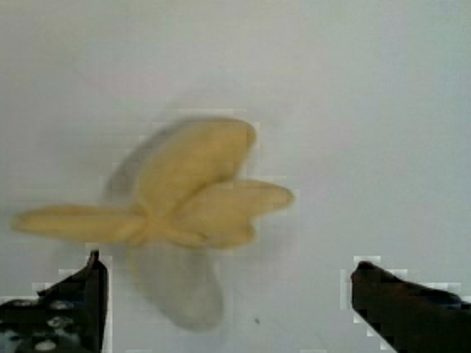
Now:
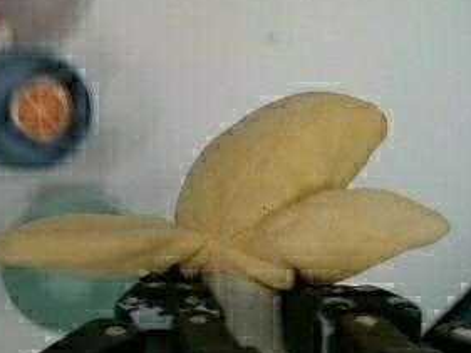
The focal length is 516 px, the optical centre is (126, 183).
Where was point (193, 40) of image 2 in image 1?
out of view
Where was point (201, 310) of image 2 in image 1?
on the gripper
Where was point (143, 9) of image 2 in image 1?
out of view
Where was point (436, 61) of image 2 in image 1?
out of view
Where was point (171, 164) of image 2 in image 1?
out of view
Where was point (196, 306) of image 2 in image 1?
on the gripper
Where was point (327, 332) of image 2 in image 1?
on the gripper
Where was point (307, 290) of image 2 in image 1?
on the gripper
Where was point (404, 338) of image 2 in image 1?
on the gripper
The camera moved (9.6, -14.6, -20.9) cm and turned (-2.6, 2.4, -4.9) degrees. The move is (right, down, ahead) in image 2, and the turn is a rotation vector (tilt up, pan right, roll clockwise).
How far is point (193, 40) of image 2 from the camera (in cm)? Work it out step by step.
In image 1: out of view, so can't triangulate
Estimated depth ≈ 50.1 cm
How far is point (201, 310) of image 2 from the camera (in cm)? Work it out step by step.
In image 1: it moves with the camera, so can't triangulate
Estimated depth ≈ 11.9 cm
